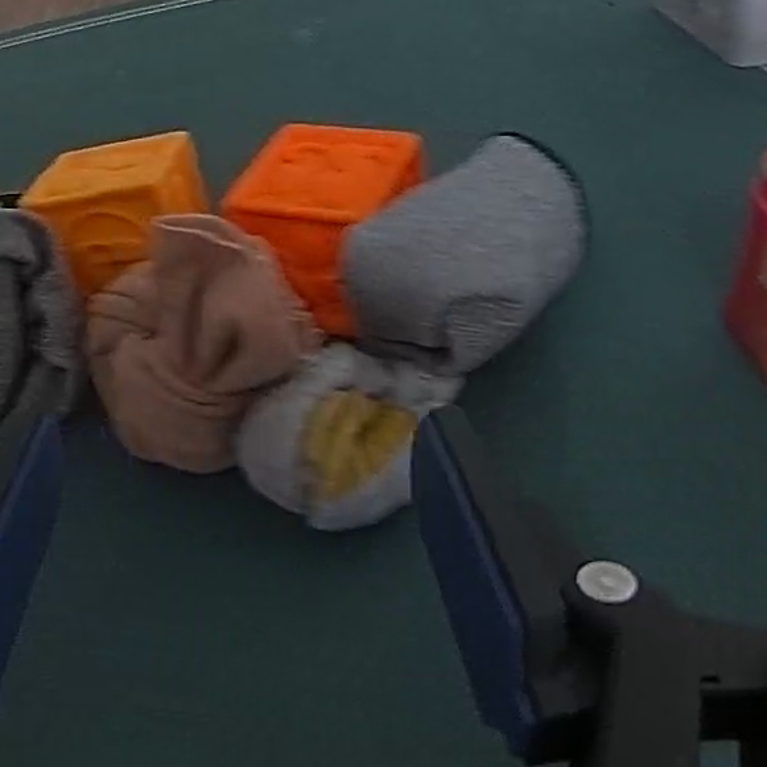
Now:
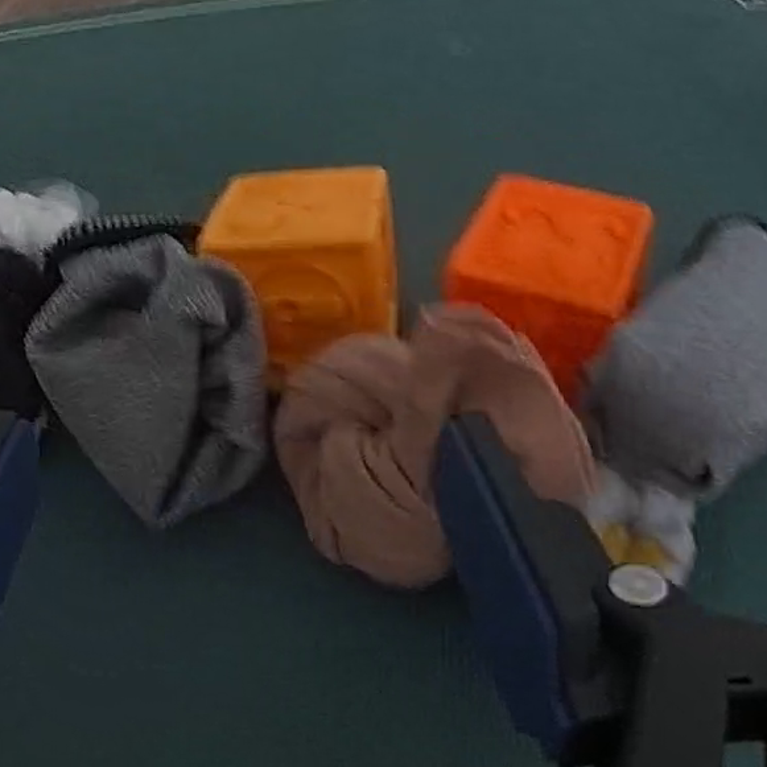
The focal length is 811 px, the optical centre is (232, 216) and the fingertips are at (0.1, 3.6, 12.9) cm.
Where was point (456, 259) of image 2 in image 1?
[234, 195]
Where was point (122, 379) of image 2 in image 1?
out of view
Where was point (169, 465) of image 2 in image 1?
[2, 388]
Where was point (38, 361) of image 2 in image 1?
out of view
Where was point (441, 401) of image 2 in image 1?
[185, 297]
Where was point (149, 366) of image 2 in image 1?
out of view
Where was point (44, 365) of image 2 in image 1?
out of view
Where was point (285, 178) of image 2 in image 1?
[103, 149]
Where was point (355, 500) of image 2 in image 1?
[138, 394]
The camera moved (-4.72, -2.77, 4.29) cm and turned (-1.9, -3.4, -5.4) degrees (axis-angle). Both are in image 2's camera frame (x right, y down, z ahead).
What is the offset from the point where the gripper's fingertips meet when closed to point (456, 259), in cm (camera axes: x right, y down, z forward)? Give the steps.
In image 1: (234, 195)
Lens distortion: small
Without the rotation = (234, 195) rotated by (1.9, 3.4, 5.4) degrees = (285, 171)
Shift in x = 285 − 456 = -171 px
Pixels from centre = 285 − 232 = 53 px
Depth = (focal length × move right − pixels from centre × move ahead) ÷ shift = (811 × (-4.72) − 53 × 4.29) ÷ (-171) = (-3827.92 − 227.37) ÷ (-171) = -4055.29 ÷ (-171) = 23.7 cm
Right of the camera ≈ 6.7 cm
Down from the camera ≈ 1.3 cm
Offset = (right, down, depth) − fingertips = (6.7, 1.3, 23.7) − (0.1, 3.6, 12.9) = (6.6, -2.3, 10.8) cm
Is that point where the fingertips would close? no
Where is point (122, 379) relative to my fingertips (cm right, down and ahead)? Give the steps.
In image 1: out of view, so can't triangulate
Depth by eye ≈ 21.3 cm
Right of the camera ≈ -3.0 cm
Down from the camera ≈ 4.4 cm
Offset = (right, down, depth) − fingertips = (-3.0, 4.4, 21.3) − (0.1, 3.6, 12.9) = (-3.1, 0.8, 8.4) cm
Is that point where the fingertips would close? no
